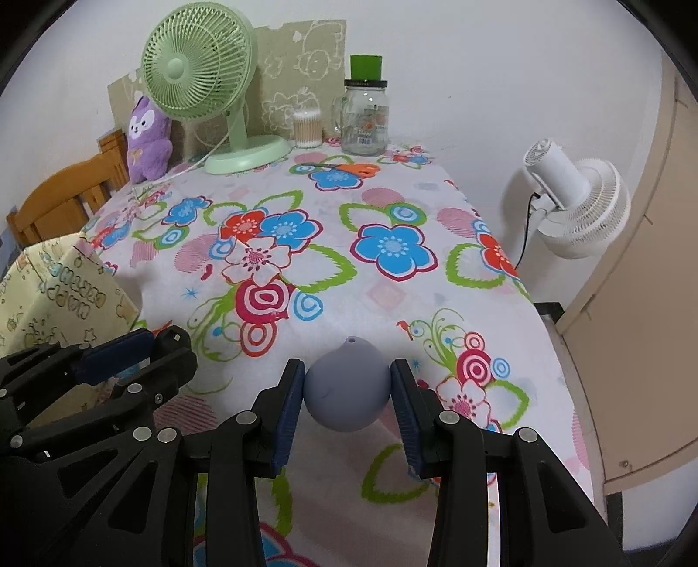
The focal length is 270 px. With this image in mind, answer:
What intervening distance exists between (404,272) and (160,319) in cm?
21.8

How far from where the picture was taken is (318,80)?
1.360 ft

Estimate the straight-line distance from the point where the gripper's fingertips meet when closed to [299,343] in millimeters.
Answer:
62

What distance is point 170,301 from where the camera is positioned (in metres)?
0.206

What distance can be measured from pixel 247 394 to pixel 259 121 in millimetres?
565

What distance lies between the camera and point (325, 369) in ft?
0.381

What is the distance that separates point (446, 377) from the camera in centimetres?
16.3

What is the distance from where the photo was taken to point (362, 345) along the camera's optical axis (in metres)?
0.124

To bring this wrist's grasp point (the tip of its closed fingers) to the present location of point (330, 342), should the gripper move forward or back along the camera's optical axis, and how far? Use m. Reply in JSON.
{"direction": "forward", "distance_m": 0.053}

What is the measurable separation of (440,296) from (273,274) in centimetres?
14.2

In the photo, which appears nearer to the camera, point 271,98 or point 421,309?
point 421,309

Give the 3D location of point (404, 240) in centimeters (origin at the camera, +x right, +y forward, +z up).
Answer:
(5.7, 25.8, 5.8)

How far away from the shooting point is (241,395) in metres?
0.155

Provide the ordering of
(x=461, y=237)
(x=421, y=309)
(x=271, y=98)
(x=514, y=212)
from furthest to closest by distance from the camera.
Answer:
(x=514, y=212)
(x=271, y=98)
(x=461, y=237)
(x=421, y=309)

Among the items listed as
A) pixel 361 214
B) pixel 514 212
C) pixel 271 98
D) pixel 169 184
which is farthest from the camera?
pixel 514 212

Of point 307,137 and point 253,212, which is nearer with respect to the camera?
point 253,212

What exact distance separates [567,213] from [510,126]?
250mm

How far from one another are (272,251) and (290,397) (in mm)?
182

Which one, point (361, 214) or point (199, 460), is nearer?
point (199, 460)

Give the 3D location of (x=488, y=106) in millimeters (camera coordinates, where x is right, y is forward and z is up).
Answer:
(326, 434, 443)

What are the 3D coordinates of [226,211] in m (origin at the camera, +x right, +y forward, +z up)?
(-0.151, 0.302, 0.110)

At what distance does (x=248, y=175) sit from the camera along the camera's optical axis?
0.375m

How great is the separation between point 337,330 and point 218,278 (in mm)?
122

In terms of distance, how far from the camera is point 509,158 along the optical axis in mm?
530

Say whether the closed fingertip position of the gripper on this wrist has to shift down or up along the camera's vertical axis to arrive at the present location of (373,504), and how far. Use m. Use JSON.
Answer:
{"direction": "down", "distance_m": 0.074}

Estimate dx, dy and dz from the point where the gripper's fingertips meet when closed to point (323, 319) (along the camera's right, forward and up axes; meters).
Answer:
(-0.018, 0.065, 0.021)

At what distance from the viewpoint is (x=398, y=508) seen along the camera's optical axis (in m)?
0.110
